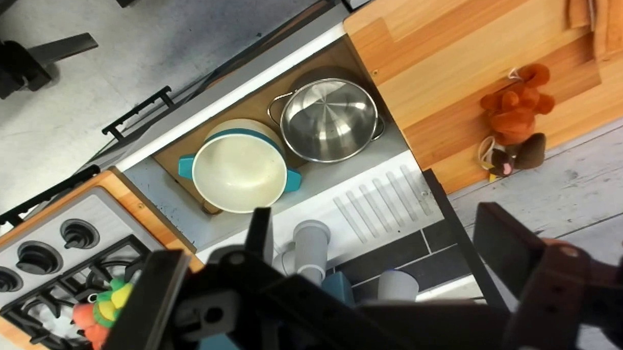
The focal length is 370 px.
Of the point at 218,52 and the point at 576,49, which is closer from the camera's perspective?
the point at 576,49

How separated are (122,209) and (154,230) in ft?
0.165

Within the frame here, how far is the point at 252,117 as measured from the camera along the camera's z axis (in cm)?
51.5

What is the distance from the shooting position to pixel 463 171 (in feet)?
1.473

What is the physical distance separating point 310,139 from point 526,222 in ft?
0.881

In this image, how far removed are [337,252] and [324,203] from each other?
0.274 feet

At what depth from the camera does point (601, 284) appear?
102 millimetres

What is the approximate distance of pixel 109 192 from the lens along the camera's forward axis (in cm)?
47.9

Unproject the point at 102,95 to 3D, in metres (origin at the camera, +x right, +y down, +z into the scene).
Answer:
(-0.573, -0.218, 1.032)

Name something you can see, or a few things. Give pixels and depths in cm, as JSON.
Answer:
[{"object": "steel pot", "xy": [330, 120], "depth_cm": 49.2}, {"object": "cream pot", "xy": [239, 172], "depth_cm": 55.4}]

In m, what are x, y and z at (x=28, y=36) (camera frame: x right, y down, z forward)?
(-0.718, -0.351, 0.959)

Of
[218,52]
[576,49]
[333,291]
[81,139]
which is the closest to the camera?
[576,49]

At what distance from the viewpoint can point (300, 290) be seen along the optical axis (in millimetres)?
92

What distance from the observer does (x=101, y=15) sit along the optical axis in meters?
0.929

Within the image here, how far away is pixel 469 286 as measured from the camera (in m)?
0.408

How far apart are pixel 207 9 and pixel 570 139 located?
32.29 inches

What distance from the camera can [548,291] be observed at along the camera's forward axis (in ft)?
0.280

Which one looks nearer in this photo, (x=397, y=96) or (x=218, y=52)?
(x=397, y=96)
